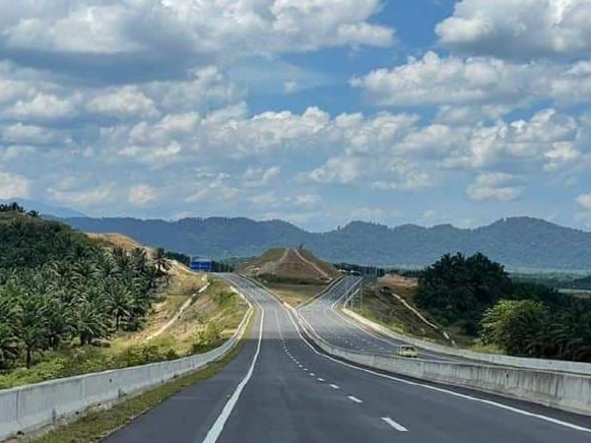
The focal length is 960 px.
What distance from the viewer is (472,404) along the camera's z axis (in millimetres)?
25323

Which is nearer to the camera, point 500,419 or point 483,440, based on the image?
point 483,440

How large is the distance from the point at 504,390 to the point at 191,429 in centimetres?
1506

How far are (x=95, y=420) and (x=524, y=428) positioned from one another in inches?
353

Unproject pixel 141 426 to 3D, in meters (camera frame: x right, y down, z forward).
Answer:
(-3.15, 4.20, 19.95)

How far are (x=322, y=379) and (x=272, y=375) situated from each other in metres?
5.38

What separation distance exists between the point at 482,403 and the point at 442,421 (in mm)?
6174

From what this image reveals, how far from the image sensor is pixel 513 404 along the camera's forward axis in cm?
2599

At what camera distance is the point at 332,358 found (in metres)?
79.8

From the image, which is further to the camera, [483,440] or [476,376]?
[476,376]

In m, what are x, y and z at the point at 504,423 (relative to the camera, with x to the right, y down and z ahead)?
(4.23, 4.08, 19.61)

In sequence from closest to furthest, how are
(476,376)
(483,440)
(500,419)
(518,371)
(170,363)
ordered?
(483,440) < (500,419) < (518,371) < (476,376) < (170,363)

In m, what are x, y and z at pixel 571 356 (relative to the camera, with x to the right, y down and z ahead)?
(21.84, 10.66, 76.43)

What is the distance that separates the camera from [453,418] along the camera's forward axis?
20.8 metres

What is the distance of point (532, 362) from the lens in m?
67.6

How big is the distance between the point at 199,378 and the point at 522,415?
26658 millimetres

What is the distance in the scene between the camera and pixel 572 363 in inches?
2228

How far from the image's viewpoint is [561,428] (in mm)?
18549

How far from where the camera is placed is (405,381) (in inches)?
1633

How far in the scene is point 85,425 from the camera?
1955 centimetres

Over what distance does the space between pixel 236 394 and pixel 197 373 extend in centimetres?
2191

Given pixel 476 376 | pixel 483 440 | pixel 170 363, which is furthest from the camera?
pixel 170 363

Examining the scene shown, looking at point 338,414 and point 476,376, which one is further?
point 476,376
